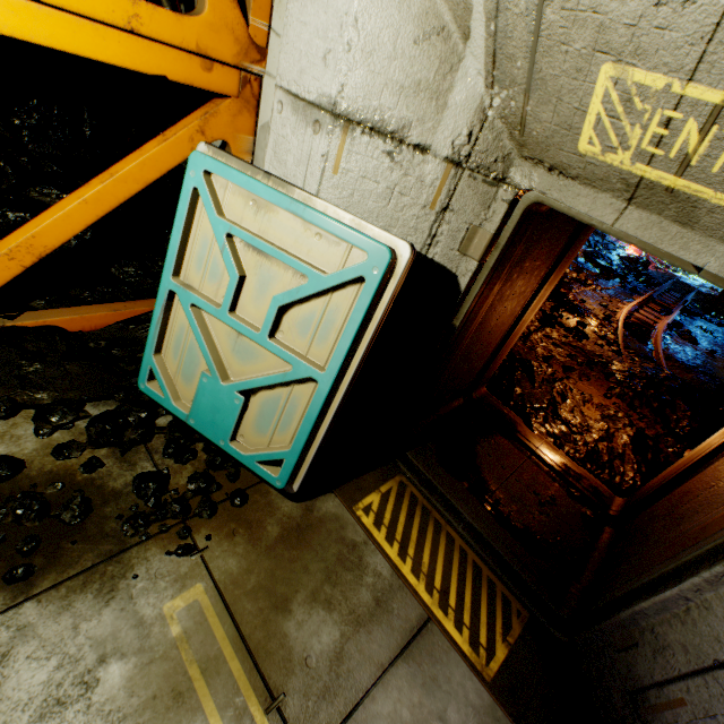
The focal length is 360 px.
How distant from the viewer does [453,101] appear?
1.97m

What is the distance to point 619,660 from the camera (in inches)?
88.8

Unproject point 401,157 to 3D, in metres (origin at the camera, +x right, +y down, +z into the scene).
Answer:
(0.23, -1.22, 2.17)

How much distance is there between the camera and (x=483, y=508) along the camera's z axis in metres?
3.21

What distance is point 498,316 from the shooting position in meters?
3.39

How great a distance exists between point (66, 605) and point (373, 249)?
259cm

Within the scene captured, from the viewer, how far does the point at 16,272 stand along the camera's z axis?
111 inches

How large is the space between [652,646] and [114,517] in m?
3.39

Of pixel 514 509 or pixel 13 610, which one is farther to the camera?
pixel 514 509

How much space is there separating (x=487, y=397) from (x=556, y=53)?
3582 millimetres

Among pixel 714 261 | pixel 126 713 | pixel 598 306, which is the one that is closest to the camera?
pixel 714 261

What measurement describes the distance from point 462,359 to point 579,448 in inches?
84.8

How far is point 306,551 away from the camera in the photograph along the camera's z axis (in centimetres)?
260

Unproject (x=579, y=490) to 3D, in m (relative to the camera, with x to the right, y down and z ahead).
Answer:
(2.28, 1.34, 3.79)

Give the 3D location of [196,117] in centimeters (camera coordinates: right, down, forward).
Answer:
(-137, -203, 300)

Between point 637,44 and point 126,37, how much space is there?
297 cm

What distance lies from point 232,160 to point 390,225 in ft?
3.59

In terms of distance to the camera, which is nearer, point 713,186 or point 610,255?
point 713,186

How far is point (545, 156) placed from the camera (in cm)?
193

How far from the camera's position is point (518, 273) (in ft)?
9.90

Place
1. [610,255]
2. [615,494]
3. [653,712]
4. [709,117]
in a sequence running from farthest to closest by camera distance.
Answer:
[610,255], [615,494], [653,712], [709,117]

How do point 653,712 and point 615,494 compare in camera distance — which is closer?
point 653,712

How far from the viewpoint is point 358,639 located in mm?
2287
